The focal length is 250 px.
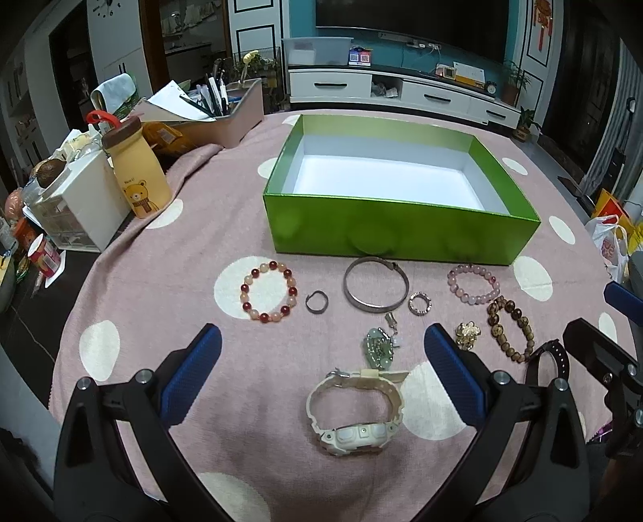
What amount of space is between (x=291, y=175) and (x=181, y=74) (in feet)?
10.812

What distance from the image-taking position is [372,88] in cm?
153.5

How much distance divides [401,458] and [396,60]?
2.318 meters

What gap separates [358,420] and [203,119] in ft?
1.547

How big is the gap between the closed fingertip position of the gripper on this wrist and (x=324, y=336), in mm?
71

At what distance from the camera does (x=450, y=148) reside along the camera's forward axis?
329mm

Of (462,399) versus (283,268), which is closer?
(462,399)

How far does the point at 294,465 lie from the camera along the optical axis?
12.6 cm

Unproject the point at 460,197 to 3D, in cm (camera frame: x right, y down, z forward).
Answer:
(19.9, -8.2, 30.9)

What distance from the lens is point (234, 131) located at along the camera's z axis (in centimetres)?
39.4

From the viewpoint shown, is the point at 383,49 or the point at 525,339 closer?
the point at 525,339

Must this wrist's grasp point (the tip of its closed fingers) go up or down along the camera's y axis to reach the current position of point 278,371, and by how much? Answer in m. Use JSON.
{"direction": "down", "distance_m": 0.056}

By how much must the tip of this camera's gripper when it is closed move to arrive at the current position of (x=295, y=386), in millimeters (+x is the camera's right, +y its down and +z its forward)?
(-20, 65, 36)

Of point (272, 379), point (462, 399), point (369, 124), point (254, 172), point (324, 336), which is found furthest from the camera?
point (254, 172)

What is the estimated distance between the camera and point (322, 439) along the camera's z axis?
0.381 ft

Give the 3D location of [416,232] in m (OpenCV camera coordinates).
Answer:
(0.084, -0.020, 0.208)

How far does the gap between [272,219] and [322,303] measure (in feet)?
0.283

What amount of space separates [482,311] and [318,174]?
0.889ft

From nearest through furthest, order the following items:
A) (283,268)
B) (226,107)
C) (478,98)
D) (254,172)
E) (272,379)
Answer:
(272,379), (283,268), (254,172), (226,107), (478,98)

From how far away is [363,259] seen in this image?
23.9cm

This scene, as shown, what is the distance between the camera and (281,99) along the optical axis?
1684mm

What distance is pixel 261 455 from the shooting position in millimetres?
130

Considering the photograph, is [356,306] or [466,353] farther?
[356,306]

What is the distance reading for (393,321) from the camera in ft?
0.646

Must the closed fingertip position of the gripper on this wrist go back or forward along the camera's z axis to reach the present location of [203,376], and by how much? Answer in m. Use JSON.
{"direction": "back", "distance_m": 0.045}

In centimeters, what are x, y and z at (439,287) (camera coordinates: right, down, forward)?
(11.5, 3.2, 22.1)

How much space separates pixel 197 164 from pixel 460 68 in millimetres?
2299
